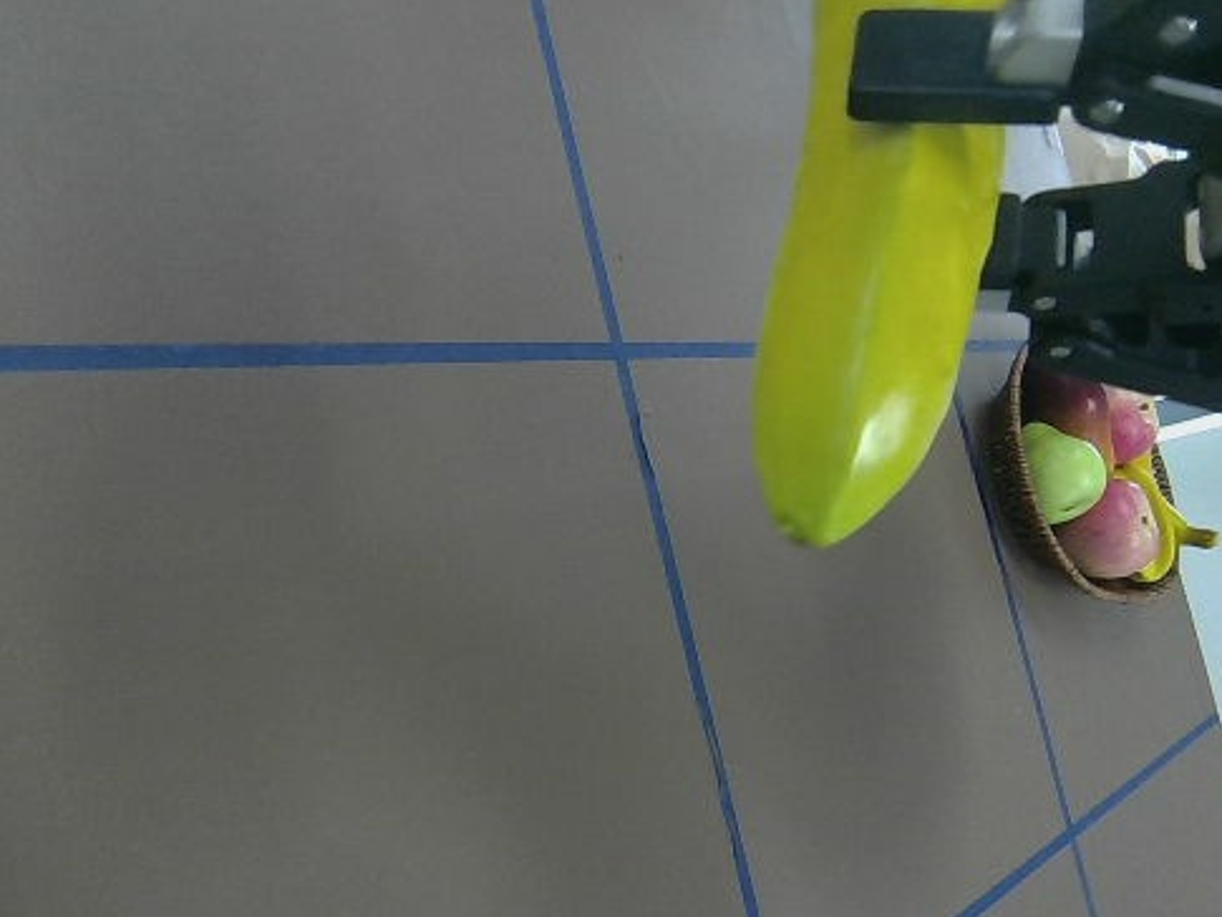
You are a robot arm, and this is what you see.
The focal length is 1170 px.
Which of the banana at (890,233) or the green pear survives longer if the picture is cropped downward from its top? the green pear
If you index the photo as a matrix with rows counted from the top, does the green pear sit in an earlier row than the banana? no
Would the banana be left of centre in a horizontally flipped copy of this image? yes
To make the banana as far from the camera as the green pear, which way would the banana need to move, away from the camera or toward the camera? away from the camera
